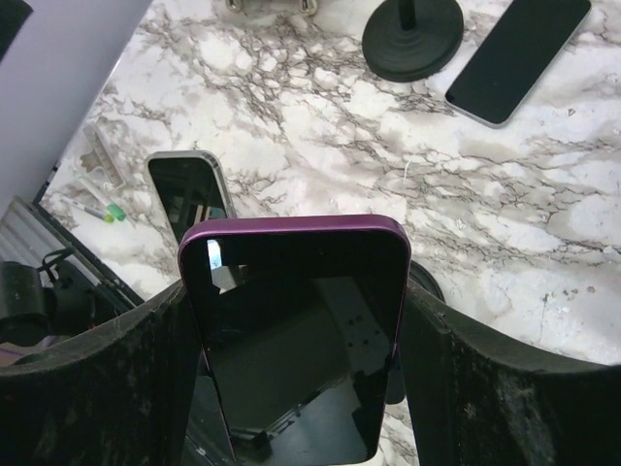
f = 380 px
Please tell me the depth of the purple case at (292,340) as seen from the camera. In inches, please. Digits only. 5
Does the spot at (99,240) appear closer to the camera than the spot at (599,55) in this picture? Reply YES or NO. NO.
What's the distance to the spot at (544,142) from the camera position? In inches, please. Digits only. 14
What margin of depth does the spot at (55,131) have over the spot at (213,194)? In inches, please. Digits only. 14
